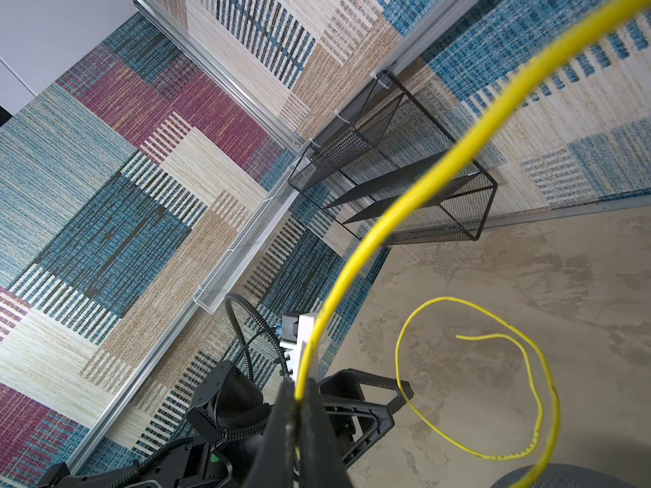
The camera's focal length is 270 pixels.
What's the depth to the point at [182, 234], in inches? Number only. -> 26.7
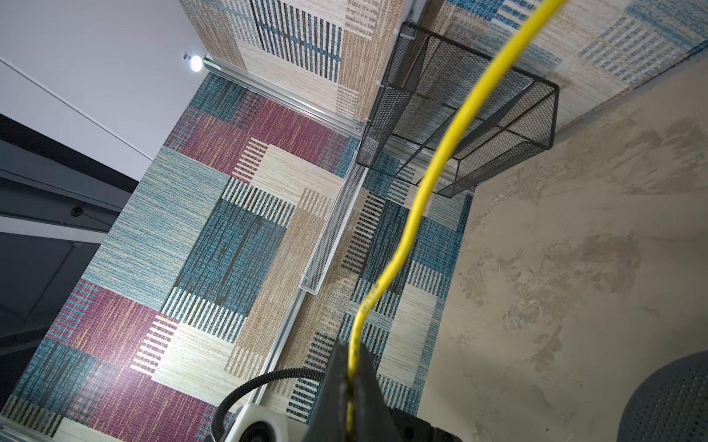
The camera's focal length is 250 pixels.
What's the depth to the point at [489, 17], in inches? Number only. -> 16.6
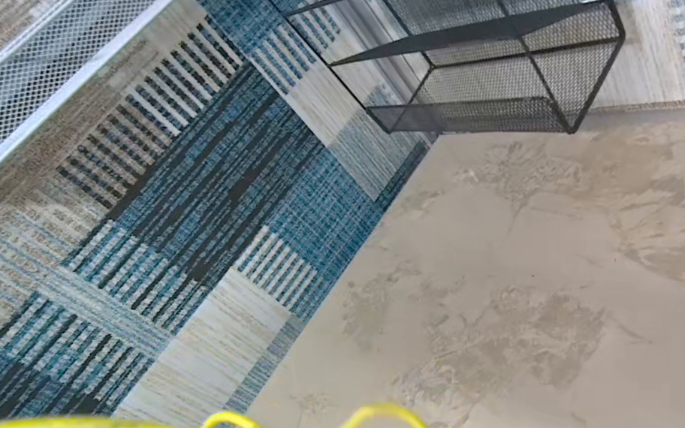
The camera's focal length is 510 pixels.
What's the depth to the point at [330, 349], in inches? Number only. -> 25.7
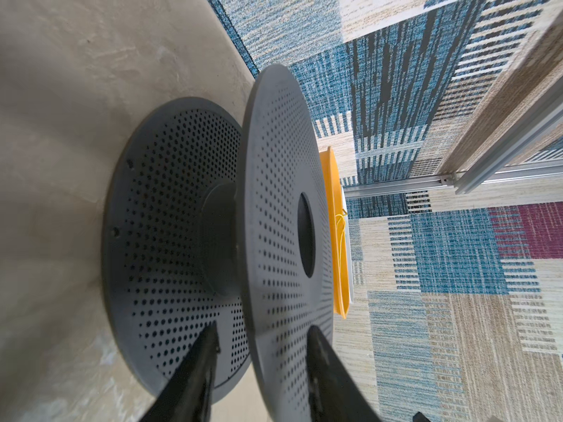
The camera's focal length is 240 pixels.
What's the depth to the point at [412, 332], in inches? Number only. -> 28.1
